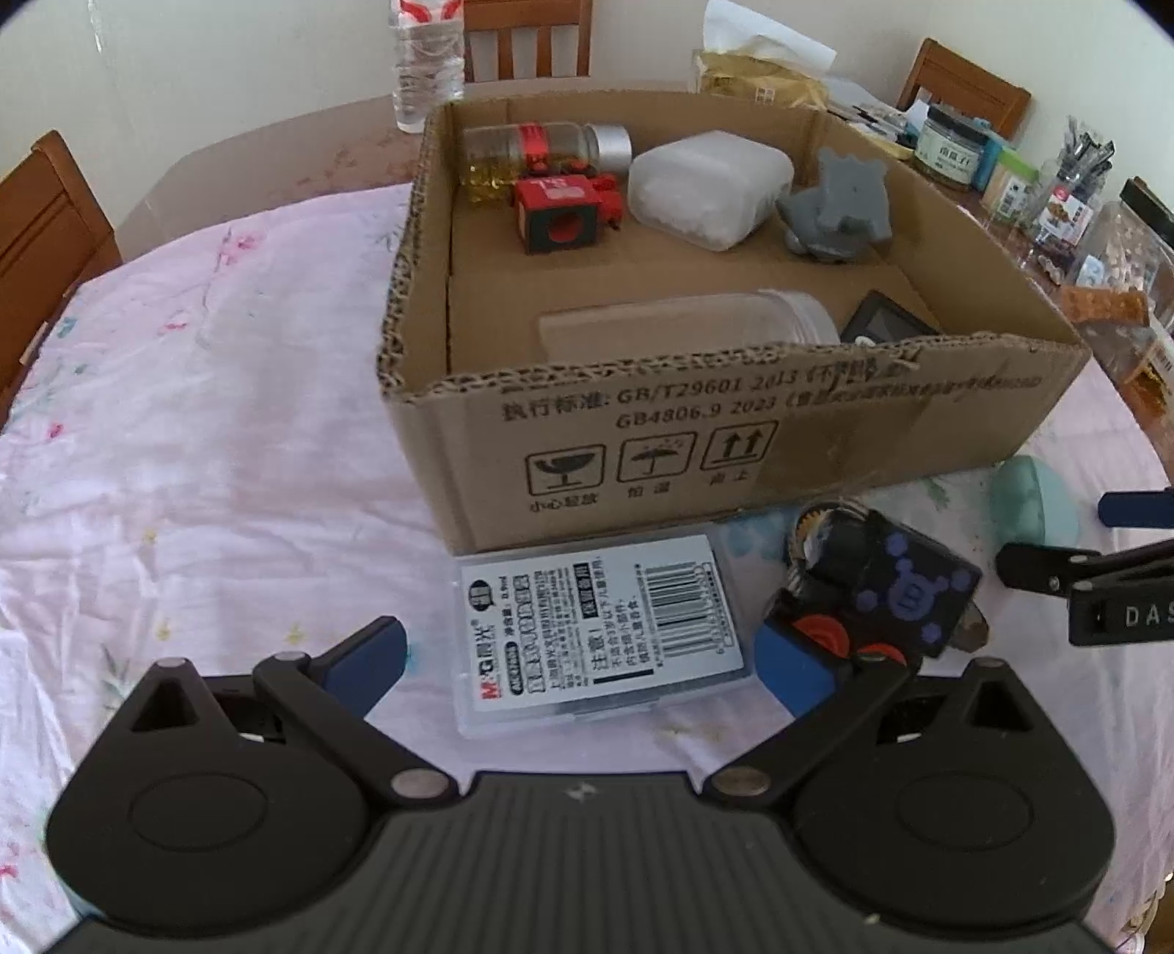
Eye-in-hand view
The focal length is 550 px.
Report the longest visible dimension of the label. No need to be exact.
8 cm
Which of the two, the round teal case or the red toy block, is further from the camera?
the red toy block
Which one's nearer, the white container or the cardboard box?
the cardboard box
